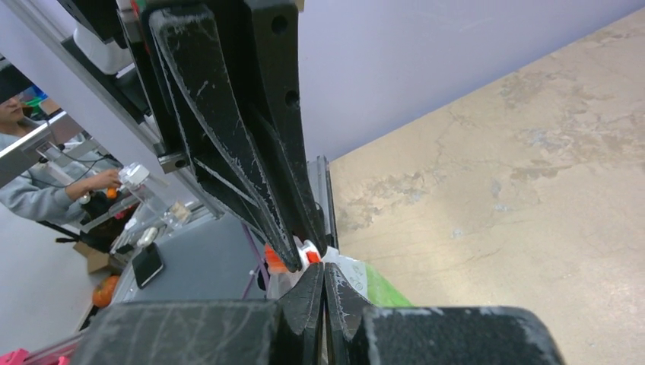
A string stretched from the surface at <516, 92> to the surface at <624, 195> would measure 12 in.
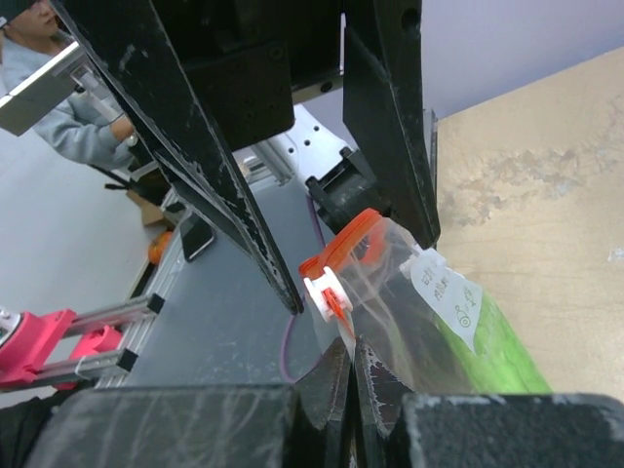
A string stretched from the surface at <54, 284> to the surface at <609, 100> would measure 104 in.
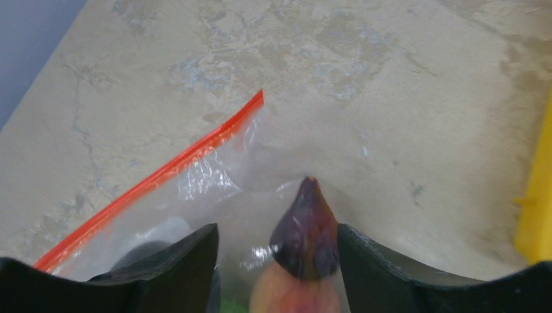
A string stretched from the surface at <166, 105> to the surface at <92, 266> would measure 8 in.
